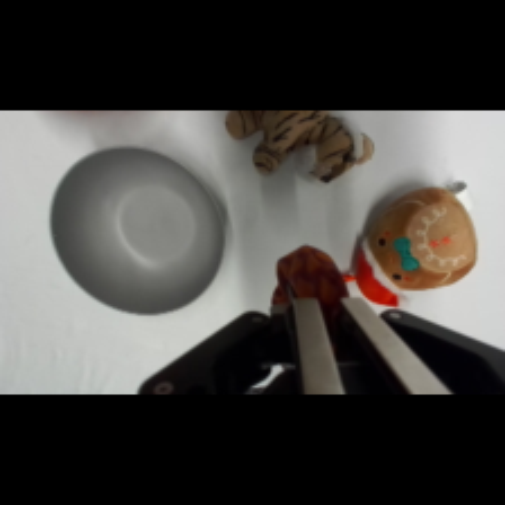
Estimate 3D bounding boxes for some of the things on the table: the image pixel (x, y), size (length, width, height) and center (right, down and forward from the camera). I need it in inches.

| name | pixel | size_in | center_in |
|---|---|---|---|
| gingerbread plush toy | [427, 240] | [5.0, 3.5, 3.1] | [6.6, -0.2, 11.9] |
| gray bowl | [134, 228] | [6.8, 6.4, 2.2] | [-4.7, -0.8, 12.3] |

